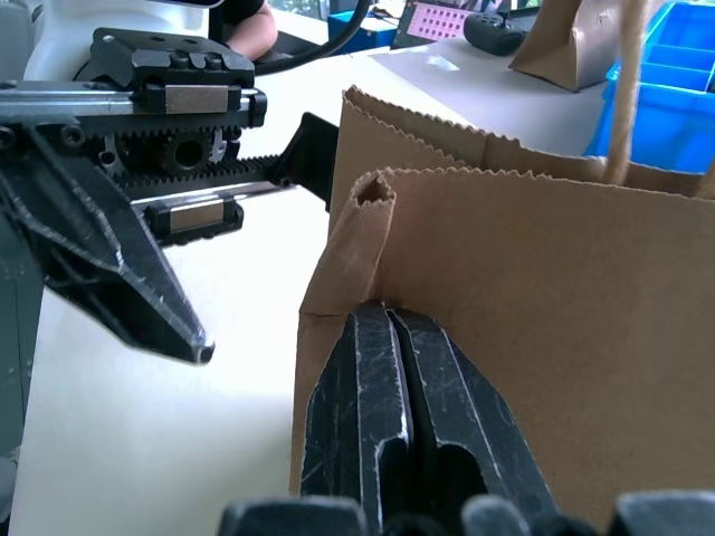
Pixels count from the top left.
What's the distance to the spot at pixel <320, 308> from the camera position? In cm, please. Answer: 10 cm
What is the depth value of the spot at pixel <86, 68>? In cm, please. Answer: 13 cm
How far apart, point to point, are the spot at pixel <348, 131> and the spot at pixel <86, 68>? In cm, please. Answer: 9 cm
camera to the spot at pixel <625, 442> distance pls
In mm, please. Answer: 97 mm
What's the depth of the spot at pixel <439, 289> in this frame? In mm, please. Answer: 93 mm
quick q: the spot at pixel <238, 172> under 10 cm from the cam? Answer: no
